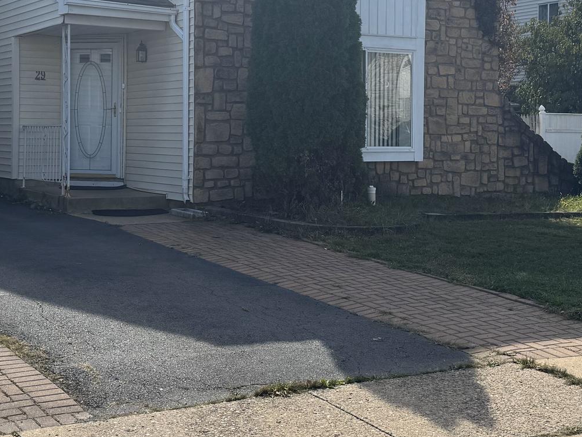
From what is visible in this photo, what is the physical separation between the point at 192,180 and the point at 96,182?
2307 mm

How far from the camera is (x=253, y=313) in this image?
301 inches

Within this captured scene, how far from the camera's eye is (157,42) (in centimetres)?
1439

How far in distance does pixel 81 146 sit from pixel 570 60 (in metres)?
14.5

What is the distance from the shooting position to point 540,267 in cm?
978

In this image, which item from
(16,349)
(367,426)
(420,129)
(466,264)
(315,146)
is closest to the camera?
(367,426)

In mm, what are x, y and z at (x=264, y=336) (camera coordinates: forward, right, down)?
(6910, -186, 826)

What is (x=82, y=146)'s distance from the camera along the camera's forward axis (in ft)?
52.0

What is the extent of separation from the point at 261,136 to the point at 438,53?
4188 millimetres

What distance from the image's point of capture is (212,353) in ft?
21.0

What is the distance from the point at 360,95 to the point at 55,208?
15.3ft

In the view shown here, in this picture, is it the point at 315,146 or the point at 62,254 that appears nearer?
the point at 62,254

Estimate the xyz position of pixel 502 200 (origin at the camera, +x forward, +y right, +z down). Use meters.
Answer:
(15.39, 3.36, -0.28)

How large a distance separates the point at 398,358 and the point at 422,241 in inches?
191

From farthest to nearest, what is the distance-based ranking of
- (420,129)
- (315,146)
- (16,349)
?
(420,129) → (315,146) → (16,349)

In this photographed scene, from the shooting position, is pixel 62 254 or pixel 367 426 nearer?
pixel 367 426

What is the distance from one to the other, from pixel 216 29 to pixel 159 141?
1934 mm

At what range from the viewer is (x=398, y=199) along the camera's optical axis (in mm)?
14871

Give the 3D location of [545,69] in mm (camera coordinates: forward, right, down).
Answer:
(25435, 6775, -3953)

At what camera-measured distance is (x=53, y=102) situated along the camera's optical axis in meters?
16.1

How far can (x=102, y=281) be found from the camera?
8631 millimetres

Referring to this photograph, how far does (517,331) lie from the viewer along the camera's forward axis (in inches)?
288

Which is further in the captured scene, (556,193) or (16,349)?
(556,193)
